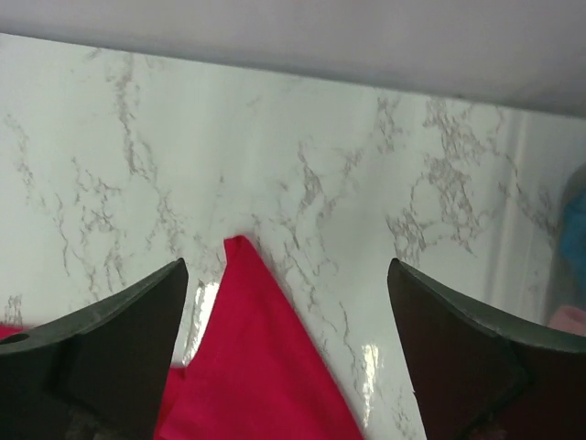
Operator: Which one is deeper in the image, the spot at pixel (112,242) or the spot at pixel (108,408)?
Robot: spot at pixel (112,242)
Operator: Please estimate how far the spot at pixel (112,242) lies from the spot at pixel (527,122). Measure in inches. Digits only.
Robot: 13.0
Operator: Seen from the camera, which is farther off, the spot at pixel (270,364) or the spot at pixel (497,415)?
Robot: spot at pixel (270,364)
